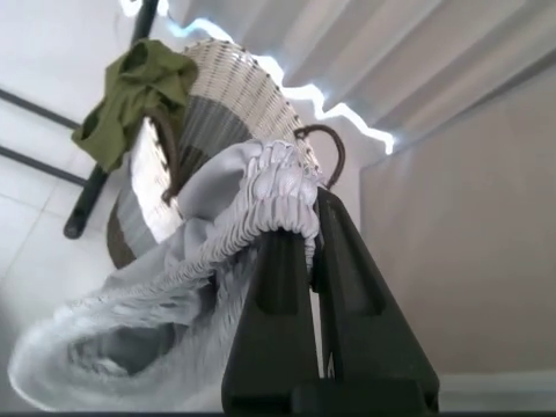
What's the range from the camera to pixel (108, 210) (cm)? 94.8
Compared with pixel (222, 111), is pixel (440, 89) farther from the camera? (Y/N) Y
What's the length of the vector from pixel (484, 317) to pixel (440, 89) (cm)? 91.4
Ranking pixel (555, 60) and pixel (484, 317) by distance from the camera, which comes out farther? pixel (555, 60)
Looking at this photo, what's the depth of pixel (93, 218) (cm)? 92.2
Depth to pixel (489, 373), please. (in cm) 86.6
